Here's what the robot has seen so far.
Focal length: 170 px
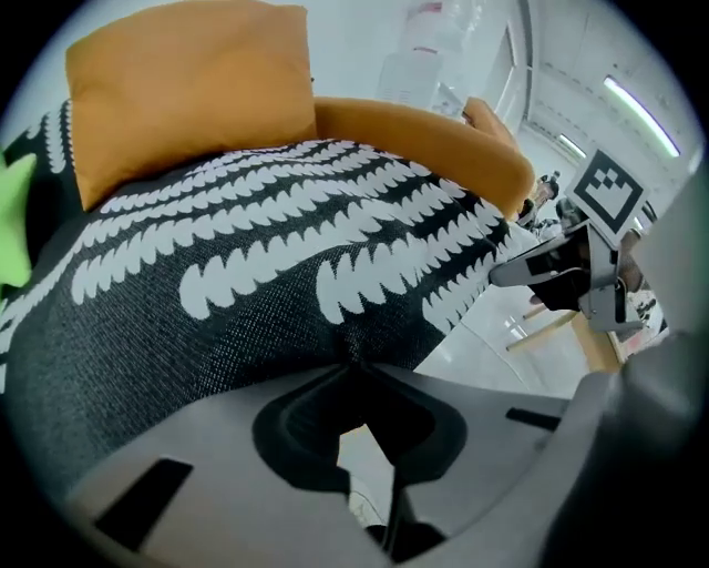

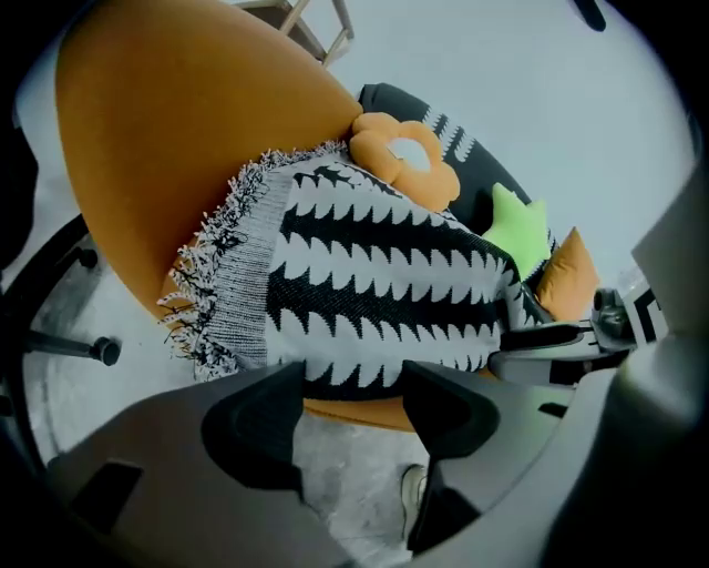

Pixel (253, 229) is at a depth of 10.6 cm.
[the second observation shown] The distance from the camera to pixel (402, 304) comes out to 11.4 cm.
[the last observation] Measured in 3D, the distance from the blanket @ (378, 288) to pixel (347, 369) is 5.5 cm.
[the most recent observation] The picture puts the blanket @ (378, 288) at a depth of 11.3 cm.
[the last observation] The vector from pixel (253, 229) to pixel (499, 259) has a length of 19.5 cm.
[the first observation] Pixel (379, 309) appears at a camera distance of 12.8 cm.
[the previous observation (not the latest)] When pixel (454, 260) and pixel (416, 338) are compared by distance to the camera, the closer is pixel (416, 338).
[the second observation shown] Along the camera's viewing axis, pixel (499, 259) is 11.5 cm out.
